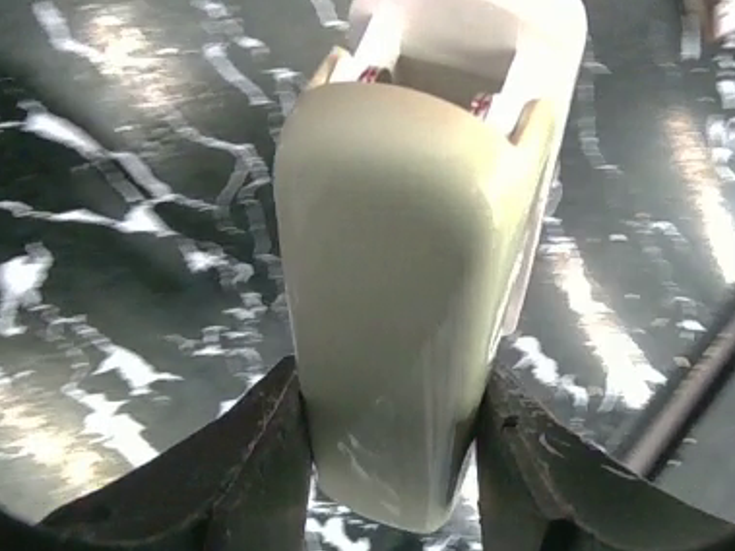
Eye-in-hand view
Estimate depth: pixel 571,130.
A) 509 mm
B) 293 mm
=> B
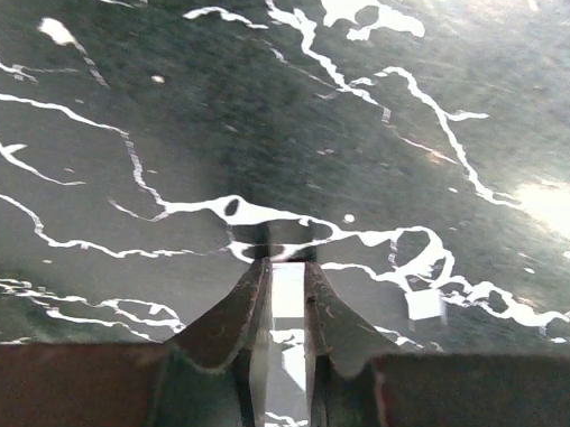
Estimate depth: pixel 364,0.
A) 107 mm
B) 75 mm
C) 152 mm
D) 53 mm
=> A
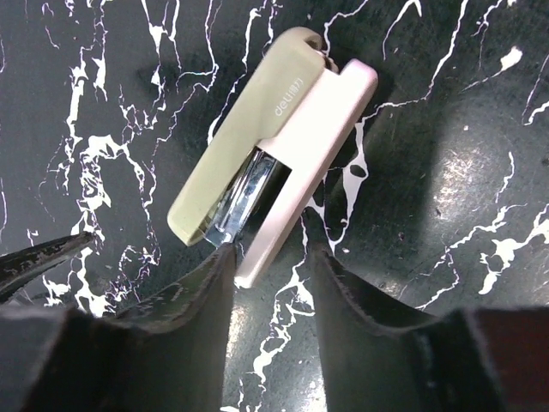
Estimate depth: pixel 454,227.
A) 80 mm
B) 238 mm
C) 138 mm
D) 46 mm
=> C
